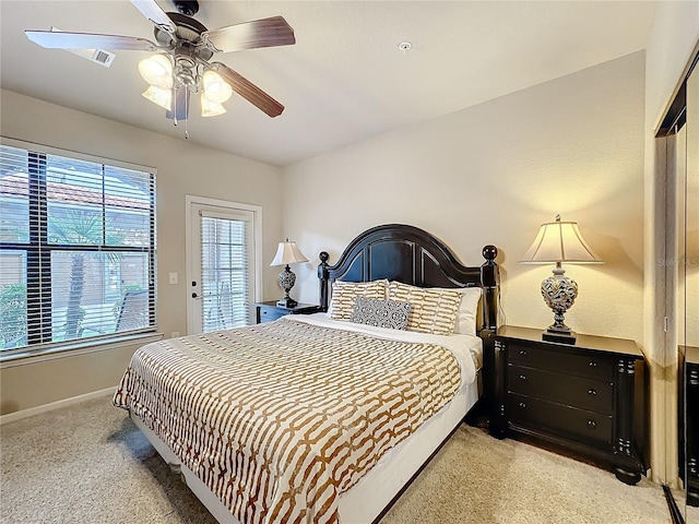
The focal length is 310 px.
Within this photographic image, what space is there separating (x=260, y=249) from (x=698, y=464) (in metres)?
4.34

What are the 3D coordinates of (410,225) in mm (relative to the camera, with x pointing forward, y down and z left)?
(3273, -385, -638)

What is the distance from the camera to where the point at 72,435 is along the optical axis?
2.37 metres

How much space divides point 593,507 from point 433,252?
79.7 inches

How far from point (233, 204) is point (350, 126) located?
1.90 metres

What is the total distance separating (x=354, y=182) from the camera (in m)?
3.83

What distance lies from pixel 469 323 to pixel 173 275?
322 centimetres

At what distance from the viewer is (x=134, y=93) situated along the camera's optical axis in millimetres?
2641

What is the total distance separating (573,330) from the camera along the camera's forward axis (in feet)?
7.79

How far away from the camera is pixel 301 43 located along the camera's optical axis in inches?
80.4

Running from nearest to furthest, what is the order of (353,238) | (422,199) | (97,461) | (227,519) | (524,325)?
1. (227,519)
2. (97,461)
3. (524,325)
4. (422,199)
5. (353,238)

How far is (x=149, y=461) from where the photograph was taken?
2.04 metres

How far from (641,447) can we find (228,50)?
10.6 ft

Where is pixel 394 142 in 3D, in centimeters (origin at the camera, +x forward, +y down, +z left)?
(343, -132, -50)

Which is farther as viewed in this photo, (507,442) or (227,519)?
(507,442)

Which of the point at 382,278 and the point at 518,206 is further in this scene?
the point at 382,278

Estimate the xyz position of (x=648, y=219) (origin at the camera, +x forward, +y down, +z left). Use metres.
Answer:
(2.03, -0.27, -1.94)

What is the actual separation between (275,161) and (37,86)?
95.1 inches

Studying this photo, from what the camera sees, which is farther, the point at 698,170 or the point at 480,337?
the point at 480,337

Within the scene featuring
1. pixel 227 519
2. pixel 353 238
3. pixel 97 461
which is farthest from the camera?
pixel 353 238

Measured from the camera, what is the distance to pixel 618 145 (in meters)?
2.22

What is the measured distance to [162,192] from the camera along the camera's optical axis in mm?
3510

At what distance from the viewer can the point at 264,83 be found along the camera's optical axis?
2527 mm
